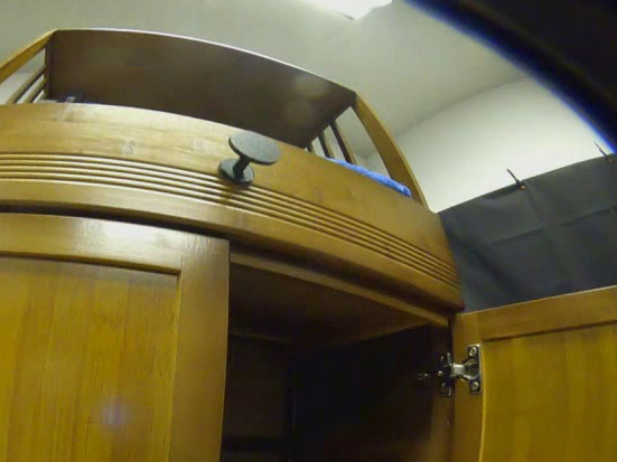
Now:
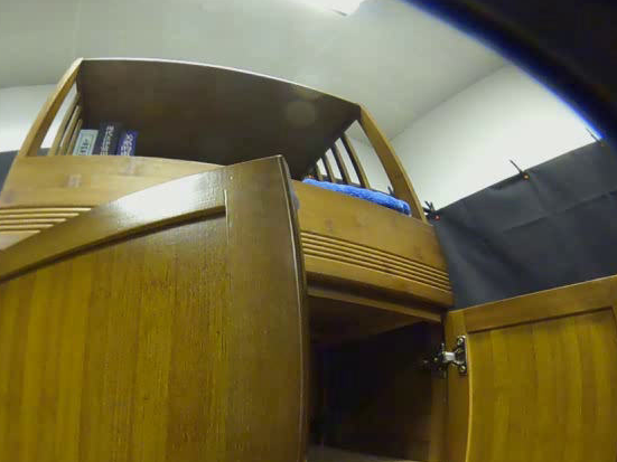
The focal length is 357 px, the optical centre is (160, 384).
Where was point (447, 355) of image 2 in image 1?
[455, 367]
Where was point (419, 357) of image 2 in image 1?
[419, 369]
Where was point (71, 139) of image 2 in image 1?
[24, 106]
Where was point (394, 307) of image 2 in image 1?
[396, 302]
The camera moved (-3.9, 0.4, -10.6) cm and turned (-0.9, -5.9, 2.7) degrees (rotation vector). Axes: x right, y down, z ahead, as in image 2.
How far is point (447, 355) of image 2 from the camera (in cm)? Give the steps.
Match in image 1: (455, 367)
Lens distortion: too large to triangulate
Depth ~ 33.6 cm
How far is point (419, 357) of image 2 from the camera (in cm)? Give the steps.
Match in image 1: (419, 369)
Lens distortion: too large to triangulate
Depth ~ 40.2 cm
